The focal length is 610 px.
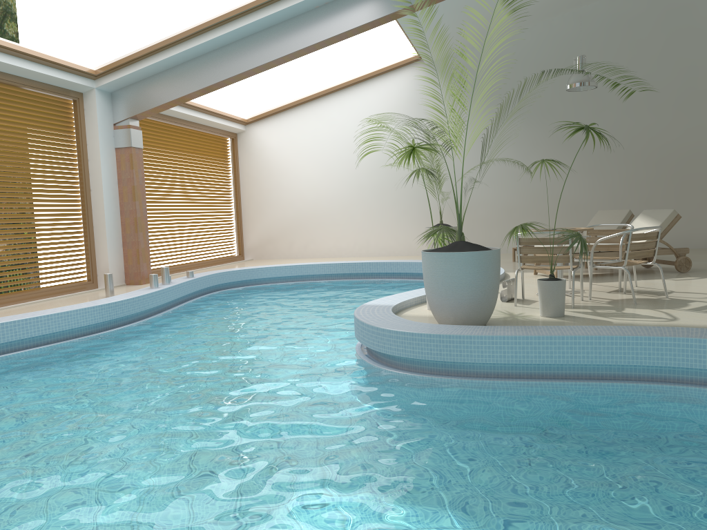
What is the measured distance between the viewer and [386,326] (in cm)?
486

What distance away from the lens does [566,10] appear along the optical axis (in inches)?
482

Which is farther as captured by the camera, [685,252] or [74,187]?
[74,187]

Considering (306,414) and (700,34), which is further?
(700,34)

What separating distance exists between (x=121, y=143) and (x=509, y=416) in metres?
8.08

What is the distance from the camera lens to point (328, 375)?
188 inches

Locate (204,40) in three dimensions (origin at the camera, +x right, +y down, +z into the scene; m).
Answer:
(-2.13, -3.21, 8.75)

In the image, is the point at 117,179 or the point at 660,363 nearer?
the point at 660,363

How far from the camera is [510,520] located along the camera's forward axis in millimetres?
2429

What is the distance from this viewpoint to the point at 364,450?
3.22 m

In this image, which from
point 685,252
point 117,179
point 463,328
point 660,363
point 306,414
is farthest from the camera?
point 117,179

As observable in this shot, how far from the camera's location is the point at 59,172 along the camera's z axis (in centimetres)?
919

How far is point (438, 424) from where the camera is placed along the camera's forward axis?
3566 millimetres

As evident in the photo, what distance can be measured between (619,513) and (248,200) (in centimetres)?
1288

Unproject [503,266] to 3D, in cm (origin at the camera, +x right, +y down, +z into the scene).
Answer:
(251, 3, 1022)

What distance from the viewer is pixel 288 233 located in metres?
14.4

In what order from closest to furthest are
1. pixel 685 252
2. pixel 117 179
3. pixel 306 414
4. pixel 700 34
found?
pixel 306 414 → pixel 685 252 → pixel 117 179 → pixel 700 34

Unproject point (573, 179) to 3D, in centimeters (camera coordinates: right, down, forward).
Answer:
(455, -178, 1266)

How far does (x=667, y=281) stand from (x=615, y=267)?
1.92 m

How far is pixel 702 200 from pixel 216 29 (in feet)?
31.8

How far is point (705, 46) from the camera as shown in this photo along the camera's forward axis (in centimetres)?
1183

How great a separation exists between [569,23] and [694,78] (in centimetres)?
263

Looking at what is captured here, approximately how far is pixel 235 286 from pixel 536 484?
8.91 meters
